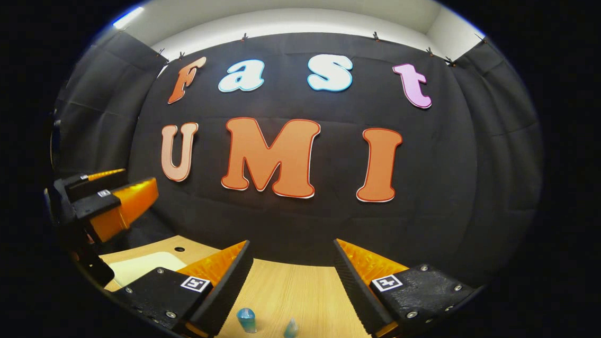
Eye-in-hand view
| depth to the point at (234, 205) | 628mm |
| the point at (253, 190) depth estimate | 613mm |
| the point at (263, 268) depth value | 583mm |
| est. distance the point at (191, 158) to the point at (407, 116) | 939mm |
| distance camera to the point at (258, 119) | 618mm |
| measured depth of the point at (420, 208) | 558mm |
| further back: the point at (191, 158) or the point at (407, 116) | the point at (191, 158) |
